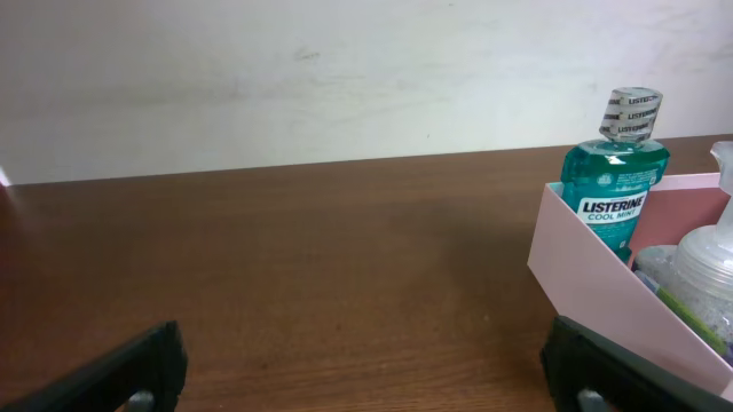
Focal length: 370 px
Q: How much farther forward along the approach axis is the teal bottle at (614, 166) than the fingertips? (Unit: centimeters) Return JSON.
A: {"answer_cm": 19.3}
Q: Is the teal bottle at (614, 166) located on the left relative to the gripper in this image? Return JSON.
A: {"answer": false}
